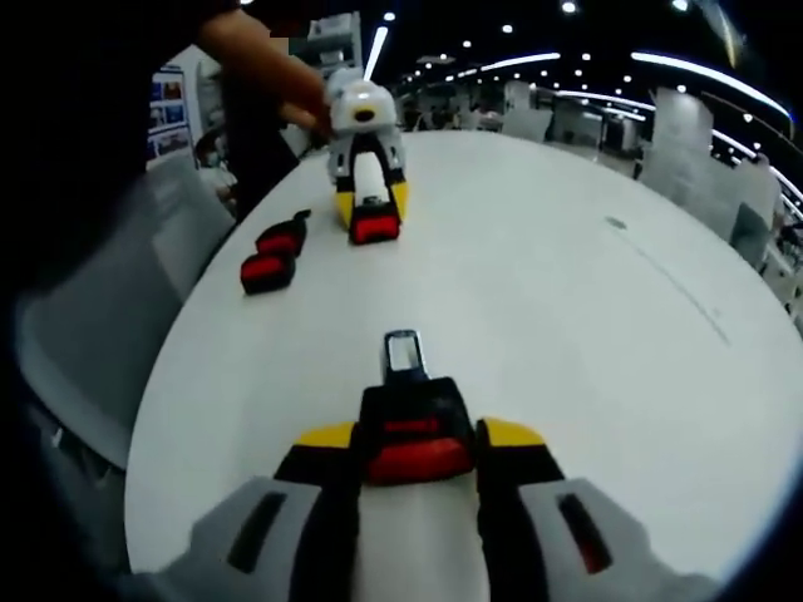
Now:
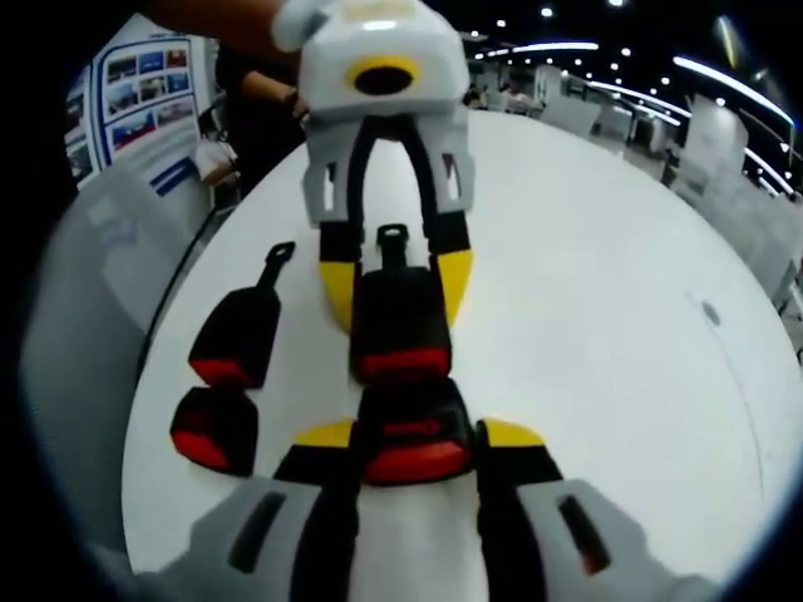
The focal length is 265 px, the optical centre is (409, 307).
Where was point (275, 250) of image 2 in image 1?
[298, 213]
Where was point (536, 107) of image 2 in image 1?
[504, 121]
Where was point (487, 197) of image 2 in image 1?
[434, 181]
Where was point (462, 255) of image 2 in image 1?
[402, 185]
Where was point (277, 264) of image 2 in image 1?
[302, 217]
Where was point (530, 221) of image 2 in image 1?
[460, 188]
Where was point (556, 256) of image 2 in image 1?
[474, 200]
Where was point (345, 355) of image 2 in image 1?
[346, 240]
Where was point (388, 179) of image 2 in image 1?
[368, 179]
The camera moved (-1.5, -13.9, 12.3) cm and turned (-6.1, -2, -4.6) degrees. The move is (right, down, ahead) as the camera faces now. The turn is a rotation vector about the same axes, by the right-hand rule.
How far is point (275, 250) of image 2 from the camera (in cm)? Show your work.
In image 1: (298, 213)
Lens distortion: too large to triangulate
Depth by eye ~ 22.6 cm
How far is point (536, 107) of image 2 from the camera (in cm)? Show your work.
In image 1: (504, 121)
Lens distortion: too large to triangulate
Depth by eye ~ 330.2 cm
